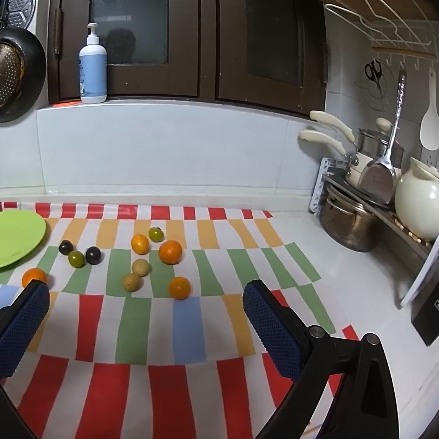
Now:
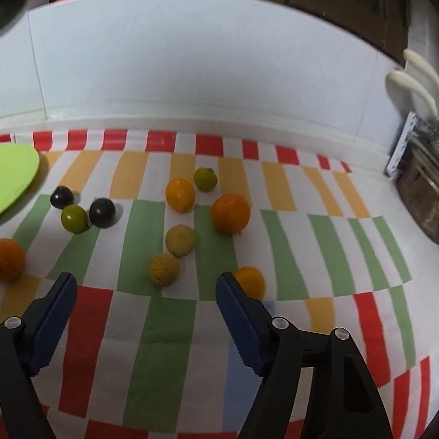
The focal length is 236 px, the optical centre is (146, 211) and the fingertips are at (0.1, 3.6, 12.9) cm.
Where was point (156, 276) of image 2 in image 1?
[128, 285]
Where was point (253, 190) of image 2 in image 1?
[188, 239]
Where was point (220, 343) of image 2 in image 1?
[167, 318]
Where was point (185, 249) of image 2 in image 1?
[143, 272]
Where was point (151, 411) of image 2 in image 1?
[130, 355]
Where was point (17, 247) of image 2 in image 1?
[43, 273]
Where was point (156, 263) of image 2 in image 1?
[127, 279]
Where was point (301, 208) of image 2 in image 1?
[222, 246]
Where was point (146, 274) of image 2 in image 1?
[122, 285]
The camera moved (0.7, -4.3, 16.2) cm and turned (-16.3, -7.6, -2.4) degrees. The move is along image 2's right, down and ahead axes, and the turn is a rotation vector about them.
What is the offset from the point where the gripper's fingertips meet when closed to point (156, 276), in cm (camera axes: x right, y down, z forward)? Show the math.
In image 1: (128, 285)
Lens distortion: small
With the camera's turn undone = (128, 285) rotated by (16.3, 7.6, 2.4) degrees = (158, 215)
Parallax in y = 215 - 276 = -61 px
Pixels from centre = 215 - 211 = 4 px
Depth = (focal length * move down - pixels from centre * move ahead) / parallax = (236 * (-4.3) - 4 * 16.2) / (-61) = (-1014.8 - 64.8) / (-61) = -1079.6 / (-61) = 17.7 cm
Right of the camera = (x - centre x) * depth / focal length = (156 - 146) * 17.7 / 236 = 0.8 cm
Down from the camera = (y - centre y) * depth / focal length = (276 - 211) * 17.7 / 236 = 4.9 cm
Offset = (right, down, depth) - fingertips = (0.8, 4.9, 17.7) - (0.1, 3.6, 12.9) = (0.7, 1.3, 4.8) cm
Between the fingers? no
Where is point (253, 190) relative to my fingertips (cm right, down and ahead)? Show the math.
In image 1: (188, 239)
Lens distortion: too large to triangulate
Depth by eye: about 27.9 cm
Right of the camera: about 13.7 cm
Down from the camera: about -2.6 cm
Offset = (right, down, depth) - fingertips = (13.7, -2.6, 27.9) - (0.1, 3.6, 12.9) = (13.6, -6.2, 15.0) cm
Between the fingers? no
